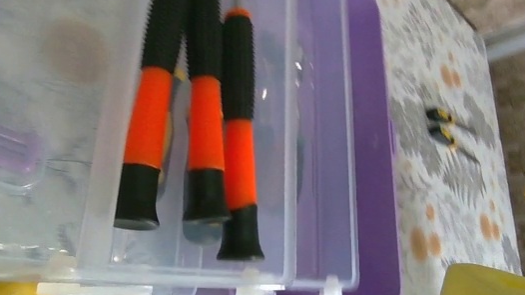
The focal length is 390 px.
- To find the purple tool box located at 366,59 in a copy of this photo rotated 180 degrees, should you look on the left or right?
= left
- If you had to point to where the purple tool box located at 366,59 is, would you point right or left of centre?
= right
